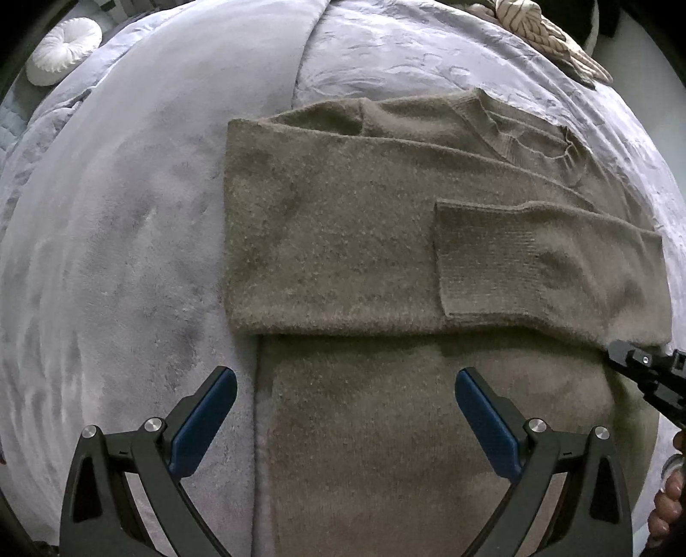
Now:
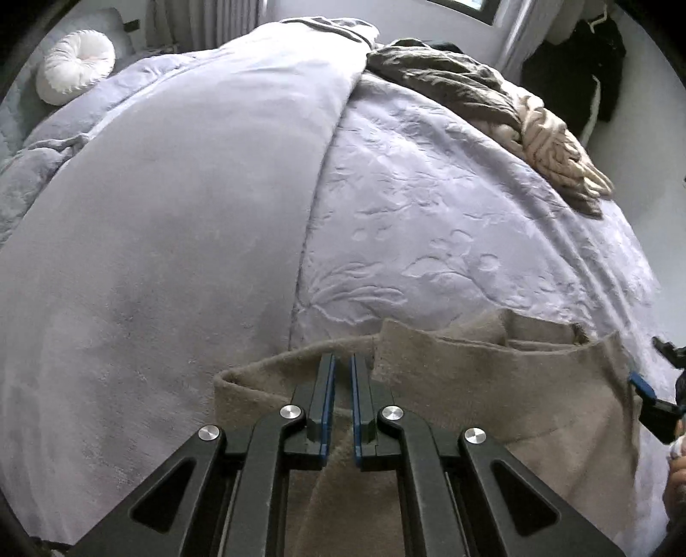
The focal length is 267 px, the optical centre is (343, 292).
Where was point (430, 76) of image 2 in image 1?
out of view
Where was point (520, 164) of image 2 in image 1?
[490, 24]
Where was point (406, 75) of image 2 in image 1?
out of view
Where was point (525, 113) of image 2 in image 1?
out of view
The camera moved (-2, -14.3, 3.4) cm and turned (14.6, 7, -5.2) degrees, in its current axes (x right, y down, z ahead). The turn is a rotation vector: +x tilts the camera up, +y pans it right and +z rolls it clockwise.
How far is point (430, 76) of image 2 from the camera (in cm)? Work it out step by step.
Same point in image 1: out of view, so can't triangulate
Depth by eye ≈ 37.0 cm
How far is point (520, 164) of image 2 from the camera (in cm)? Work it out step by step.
Same point in image 1: (490, 24)
Lens distortion: too large to triangulate
Depth by eye ≈ 27.6 cm
